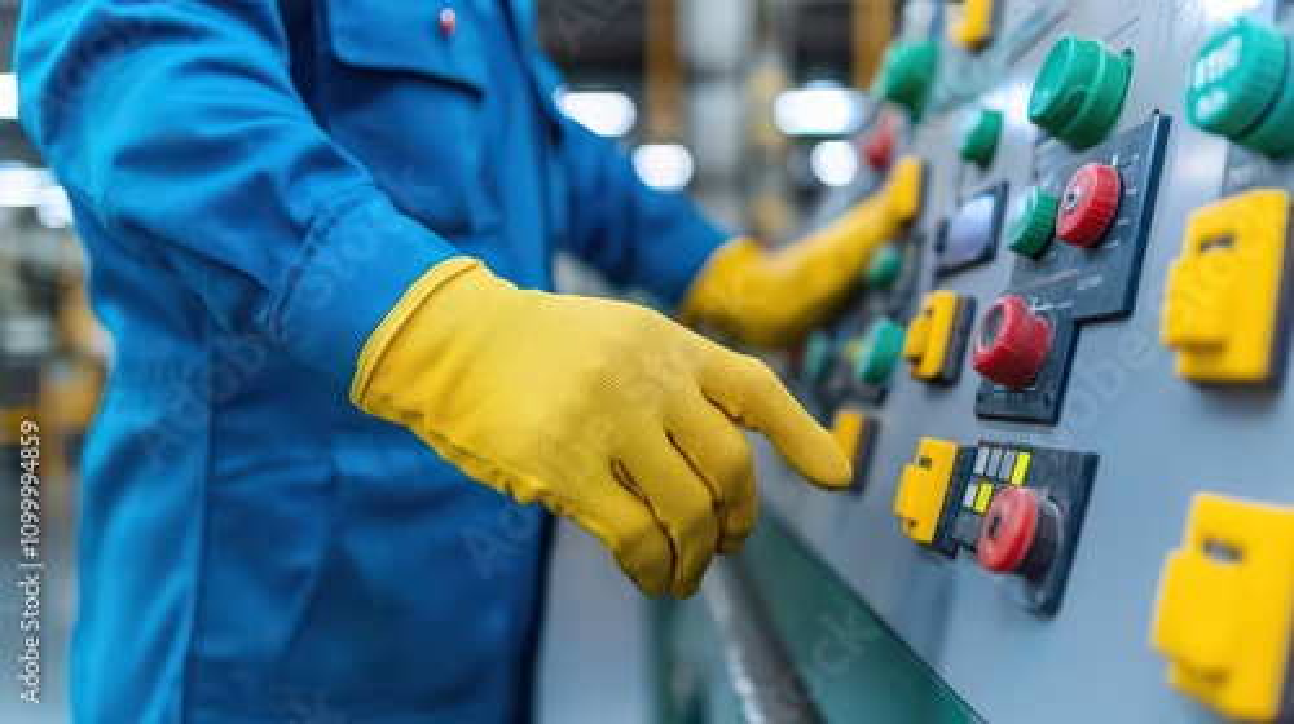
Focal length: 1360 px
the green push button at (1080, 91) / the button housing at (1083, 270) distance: 3.2 inches
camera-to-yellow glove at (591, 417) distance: 23.6 inches
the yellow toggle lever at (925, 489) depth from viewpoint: 26.2 inches
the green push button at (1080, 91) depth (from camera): 23.5 inches
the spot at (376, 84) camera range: 32.9 inches
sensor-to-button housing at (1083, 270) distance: 22.9 inches
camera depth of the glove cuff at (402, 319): 24.5 inches
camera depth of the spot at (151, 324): 31.8 inches
